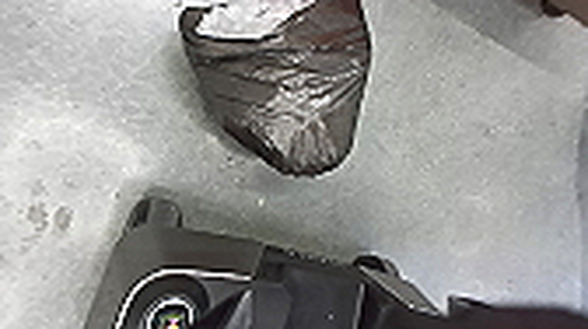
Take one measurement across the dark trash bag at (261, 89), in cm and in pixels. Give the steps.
Actual size: about 26.0 cm
Edge pixels: (201, 93), (362, 85)
Size in the image = sqrt((362 - 201)^2 + (93 - 85)^2) = 161 px
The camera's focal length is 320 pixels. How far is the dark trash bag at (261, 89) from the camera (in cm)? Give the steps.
Depth = focal length * actual size / size in the image = 320 * 26.0 / 161 = 51.7 cm
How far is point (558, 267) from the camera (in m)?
1.494
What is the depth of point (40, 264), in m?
0.584
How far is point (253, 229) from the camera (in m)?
0.736
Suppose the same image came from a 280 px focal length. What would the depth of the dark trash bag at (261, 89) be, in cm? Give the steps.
Depth = focal length * actual size / size in the image = 280 * 26.0 / 161 = 45.2 cm
